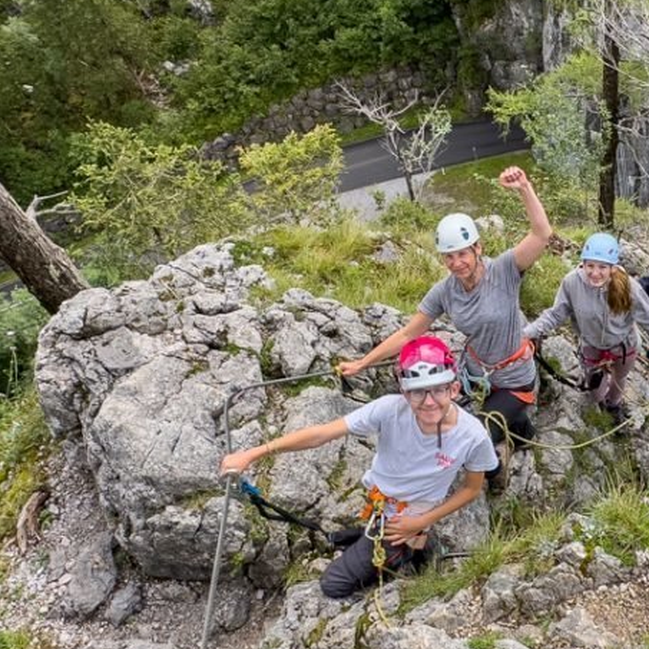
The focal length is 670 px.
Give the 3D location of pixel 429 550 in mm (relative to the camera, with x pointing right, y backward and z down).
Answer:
(758, -4852, 1594)

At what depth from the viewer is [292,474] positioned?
5.69 meters

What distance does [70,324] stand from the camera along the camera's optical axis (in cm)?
659

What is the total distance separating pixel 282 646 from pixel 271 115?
28.2 m

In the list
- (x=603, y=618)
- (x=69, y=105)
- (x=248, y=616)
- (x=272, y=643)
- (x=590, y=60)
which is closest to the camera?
(x=603, y=618)

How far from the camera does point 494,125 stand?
2953 cm

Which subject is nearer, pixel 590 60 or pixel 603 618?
pixel 603 618

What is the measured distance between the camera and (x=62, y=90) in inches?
1129

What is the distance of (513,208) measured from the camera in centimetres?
1423

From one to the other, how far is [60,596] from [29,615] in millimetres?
246

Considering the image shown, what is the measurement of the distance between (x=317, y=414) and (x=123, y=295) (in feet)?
7.61

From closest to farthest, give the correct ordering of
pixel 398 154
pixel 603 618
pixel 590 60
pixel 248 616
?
pixel 603 618 < pixel 248 616 < pixel 590 60 < pixel 398 154

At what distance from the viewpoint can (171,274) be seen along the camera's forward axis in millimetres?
7269

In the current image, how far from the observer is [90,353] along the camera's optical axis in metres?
6.47

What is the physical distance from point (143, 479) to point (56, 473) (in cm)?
160

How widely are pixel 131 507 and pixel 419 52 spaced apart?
28.7 metres

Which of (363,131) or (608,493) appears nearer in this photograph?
(608,493)

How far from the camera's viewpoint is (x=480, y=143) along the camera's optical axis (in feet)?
95.1

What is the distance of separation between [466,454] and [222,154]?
1092 inches

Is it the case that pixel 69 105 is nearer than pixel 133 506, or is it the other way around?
pixel 133 506

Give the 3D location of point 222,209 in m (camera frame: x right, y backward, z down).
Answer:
(-2.06, -14.06, -2.41)

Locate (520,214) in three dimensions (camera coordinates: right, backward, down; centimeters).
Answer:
(433, -1432, -244)

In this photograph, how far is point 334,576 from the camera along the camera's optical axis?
4749 millimetres
